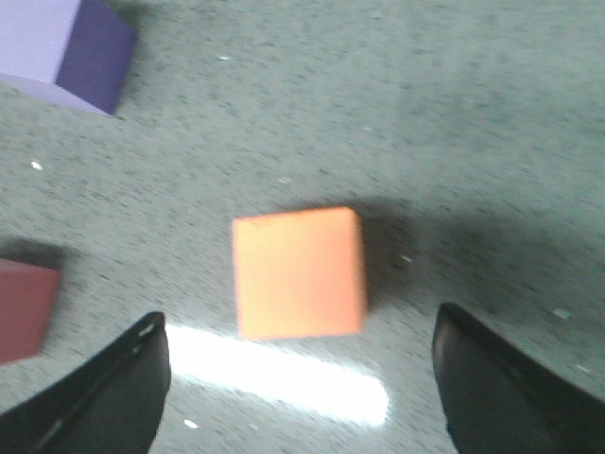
Query: Would the gripper have to move left or right to meet the purple cube near (66, 49)?
Result: left
Query: Compute the distance between the fingertips and the orange cube near (299, 259). Answer in cm. Number only.
Result: 11.1
Query: Depth estimate for the purple cube near (66, 49), please. Answer in cm. Number only.
Result: 26.6
Query: Report the purple cube near (66, 49)'s offset above or below the gripper's aim line in the gripper's own frame. Answer in cm.
Result: 6.6 up
